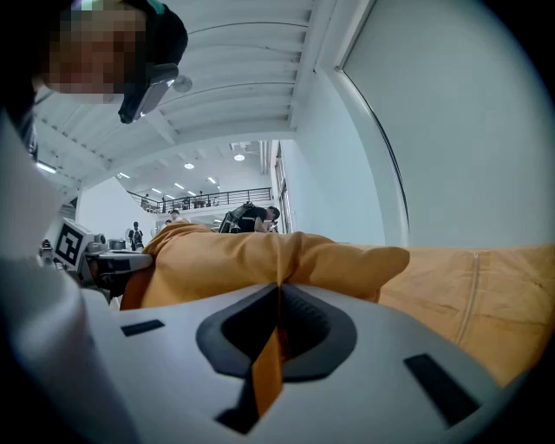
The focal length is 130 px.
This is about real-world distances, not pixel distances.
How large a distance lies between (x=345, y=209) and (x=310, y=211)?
0.778m

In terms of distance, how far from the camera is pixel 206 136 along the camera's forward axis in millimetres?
1669

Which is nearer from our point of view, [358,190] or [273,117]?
[358,190]

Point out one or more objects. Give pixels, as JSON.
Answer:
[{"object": "fabric", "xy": [269, 377]}]

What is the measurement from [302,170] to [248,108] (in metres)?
1.207

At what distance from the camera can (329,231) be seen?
4.147 ft

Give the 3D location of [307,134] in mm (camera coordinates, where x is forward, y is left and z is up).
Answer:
(1460, -356, 1047)

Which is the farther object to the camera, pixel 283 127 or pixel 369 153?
pixel 283 127

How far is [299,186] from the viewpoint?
2.127m

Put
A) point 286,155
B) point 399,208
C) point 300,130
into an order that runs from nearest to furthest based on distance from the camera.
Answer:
point 399,208 < point 300,130 < point 286,155

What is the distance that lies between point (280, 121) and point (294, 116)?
33.2 centimetres

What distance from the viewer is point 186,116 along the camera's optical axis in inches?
54.11

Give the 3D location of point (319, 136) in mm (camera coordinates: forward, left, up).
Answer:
(1175, -412, 833)

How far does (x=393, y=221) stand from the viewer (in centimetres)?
62.0

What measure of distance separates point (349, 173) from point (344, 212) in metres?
0.301

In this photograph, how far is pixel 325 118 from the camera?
986 millimetres

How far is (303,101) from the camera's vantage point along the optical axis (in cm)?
130.1

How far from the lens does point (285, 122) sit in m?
1.824
